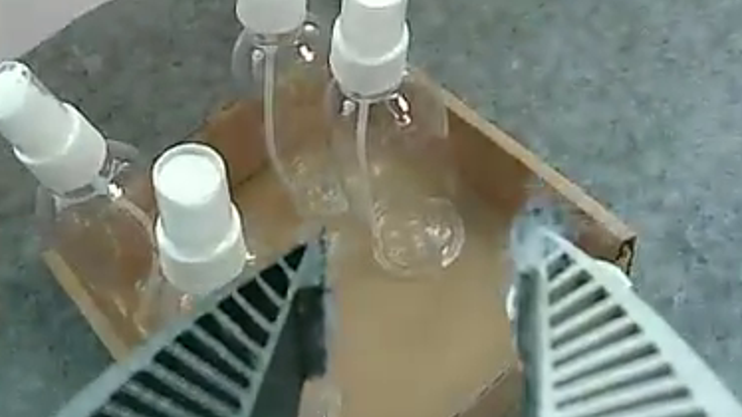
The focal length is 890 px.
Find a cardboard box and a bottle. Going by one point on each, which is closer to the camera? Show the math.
Cardboard box: pixel (423, 346), depth ≈ 32.8 cm
Bottle: pixel (387, 122), depth ≈ 28.3 cm
Comparison: 28.3 < 32.8
Closer: bottle
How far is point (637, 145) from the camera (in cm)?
36.5
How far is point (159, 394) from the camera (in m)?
0.100
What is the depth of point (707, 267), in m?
0.327
